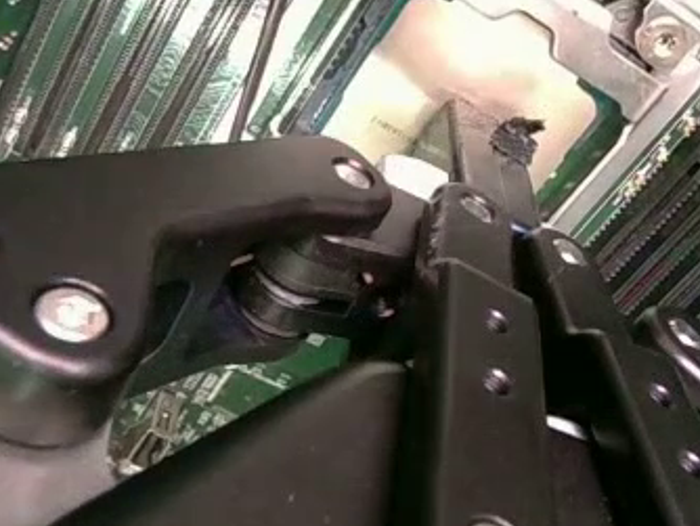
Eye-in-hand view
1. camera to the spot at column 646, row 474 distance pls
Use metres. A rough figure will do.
About 0.08 m.
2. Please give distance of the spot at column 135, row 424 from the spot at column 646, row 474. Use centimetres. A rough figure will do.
I get 15 cm.
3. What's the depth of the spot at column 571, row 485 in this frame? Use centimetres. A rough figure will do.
I'd say 8 cm.
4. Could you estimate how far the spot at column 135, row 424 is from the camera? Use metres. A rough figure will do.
About 0.21 m from the camera.
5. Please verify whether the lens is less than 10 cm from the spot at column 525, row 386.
Yes.
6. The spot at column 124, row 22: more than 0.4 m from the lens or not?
No.
